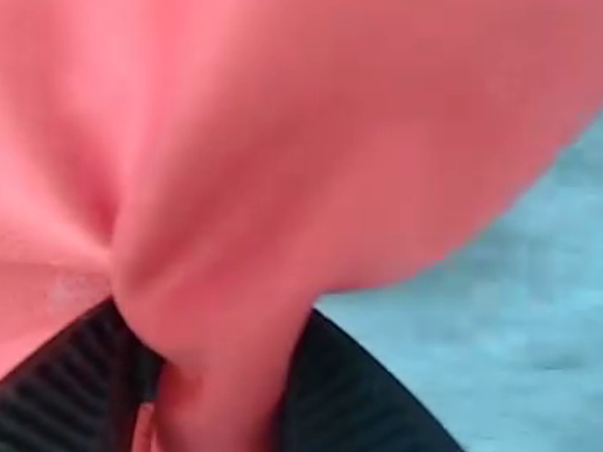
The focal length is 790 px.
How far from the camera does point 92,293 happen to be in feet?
0.493

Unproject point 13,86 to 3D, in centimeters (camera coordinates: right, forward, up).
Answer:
(-4.7, 12.5, 2.3)

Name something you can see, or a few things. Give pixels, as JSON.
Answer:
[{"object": "red shirt", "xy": [214, 18]}]

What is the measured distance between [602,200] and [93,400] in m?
0.095

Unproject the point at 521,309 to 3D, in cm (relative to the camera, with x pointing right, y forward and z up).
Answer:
(4.5, 16.6, -1.7)

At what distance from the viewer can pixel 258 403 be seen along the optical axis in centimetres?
11.4

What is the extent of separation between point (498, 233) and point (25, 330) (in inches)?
3.66

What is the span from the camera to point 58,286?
0.153 metres

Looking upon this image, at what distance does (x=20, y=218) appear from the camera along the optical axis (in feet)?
0.462

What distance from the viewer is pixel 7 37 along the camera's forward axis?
0.396 ft

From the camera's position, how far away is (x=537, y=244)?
0.153 metres

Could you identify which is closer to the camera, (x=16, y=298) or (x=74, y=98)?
(x=74, y=98)

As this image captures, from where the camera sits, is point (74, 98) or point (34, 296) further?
point (34, 296)

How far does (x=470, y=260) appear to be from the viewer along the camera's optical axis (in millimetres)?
156

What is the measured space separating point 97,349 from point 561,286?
0.095 metres

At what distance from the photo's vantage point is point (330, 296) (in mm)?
162

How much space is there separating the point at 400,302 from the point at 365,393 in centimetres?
6.1
